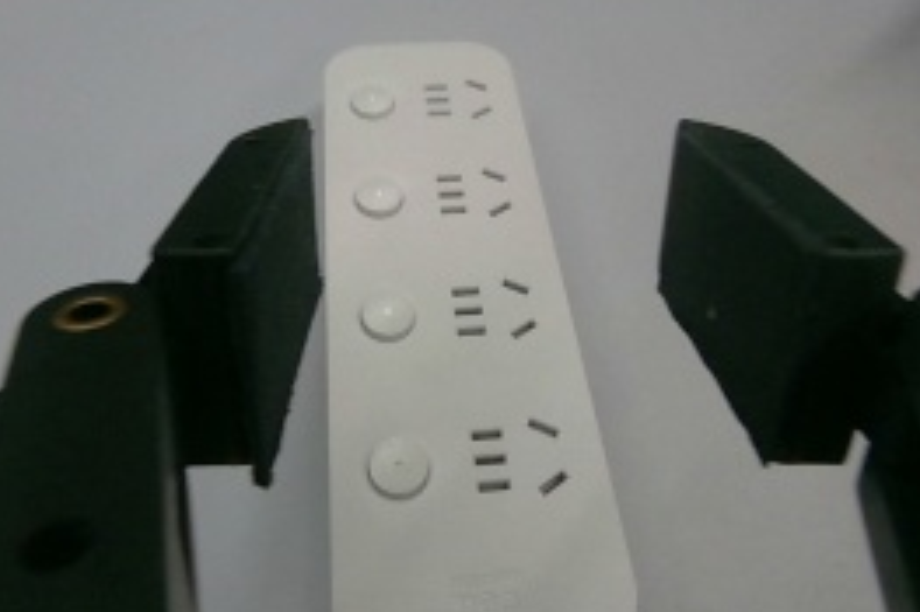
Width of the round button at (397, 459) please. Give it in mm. 14 millimetres.
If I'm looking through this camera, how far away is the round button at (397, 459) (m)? 0.183 metres.
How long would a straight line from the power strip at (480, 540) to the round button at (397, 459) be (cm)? 2.7 centimetres.
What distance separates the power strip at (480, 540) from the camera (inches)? 6.8 inches.
